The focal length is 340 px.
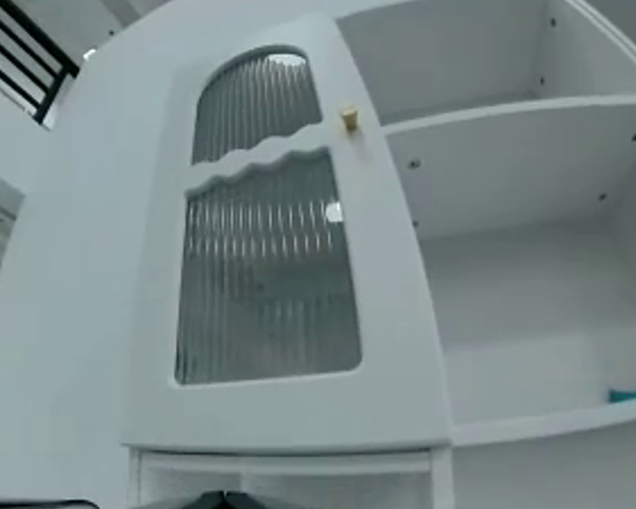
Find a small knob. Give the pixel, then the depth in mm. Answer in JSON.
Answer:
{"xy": [349, 121], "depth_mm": 375}

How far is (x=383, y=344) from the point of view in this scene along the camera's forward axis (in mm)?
263

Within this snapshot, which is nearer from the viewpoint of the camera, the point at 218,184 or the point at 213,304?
the point at 213,304

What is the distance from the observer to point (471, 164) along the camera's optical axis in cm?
43.3

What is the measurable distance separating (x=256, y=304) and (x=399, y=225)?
0.15 metres

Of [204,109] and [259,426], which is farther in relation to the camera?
[204,109]

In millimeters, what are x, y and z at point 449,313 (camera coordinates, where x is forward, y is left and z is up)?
(511, -196, -81)

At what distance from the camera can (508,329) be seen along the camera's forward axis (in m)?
0.48

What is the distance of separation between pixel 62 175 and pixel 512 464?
1.62m

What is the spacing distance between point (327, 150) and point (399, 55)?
1.211ft

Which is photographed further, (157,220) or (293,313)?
(157,220)

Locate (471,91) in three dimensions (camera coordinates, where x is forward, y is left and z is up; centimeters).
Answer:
(69.0, -31.4, 33.0)

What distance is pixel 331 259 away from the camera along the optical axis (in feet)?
1.04

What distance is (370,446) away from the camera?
0.748 ft

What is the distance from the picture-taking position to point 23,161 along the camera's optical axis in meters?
1.30

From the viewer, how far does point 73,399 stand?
1.928 feet

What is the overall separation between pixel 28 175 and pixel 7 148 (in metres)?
0.17

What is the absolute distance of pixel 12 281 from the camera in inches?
37.00
